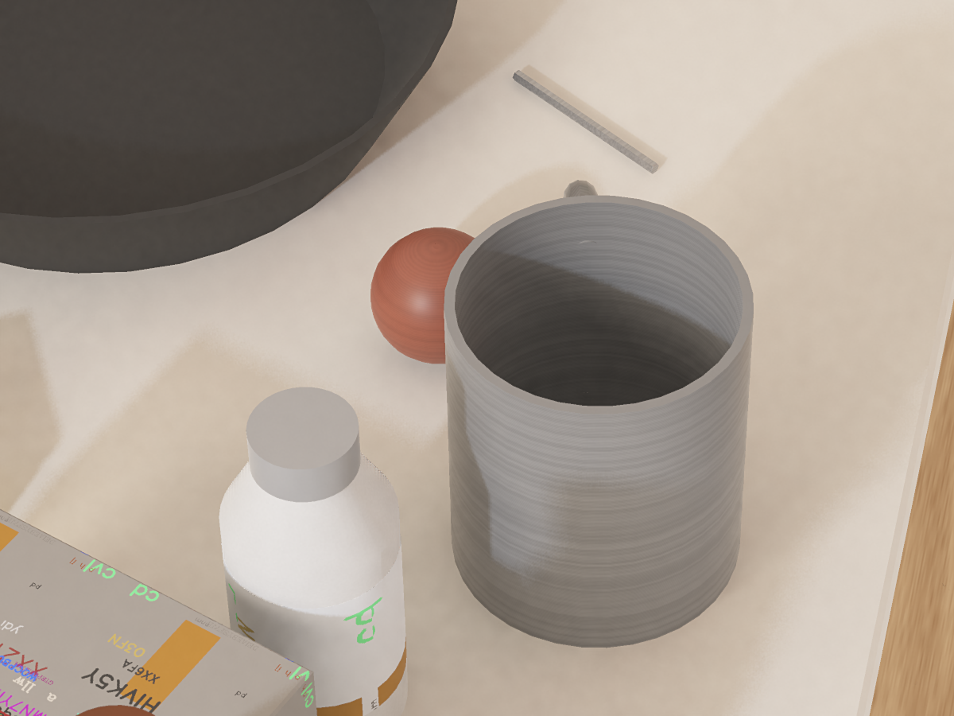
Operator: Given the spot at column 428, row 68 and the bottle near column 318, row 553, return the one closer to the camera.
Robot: bottle near column 318, row 553
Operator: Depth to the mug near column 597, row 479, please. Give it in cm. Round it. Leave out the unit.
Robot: 94
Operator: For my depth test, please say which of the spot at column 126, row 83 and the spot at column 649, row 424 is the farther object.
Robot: spot at column 126, row 83
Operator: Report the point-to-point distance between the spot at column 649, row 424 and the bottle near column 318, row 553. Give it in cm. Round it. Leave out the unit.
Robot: 10
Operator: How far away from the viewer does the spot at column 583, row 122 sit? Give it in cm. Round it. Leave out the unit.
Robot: 115
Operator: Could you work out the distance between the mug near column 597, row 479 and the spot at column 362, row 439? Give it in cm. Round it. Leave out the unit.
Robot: 13
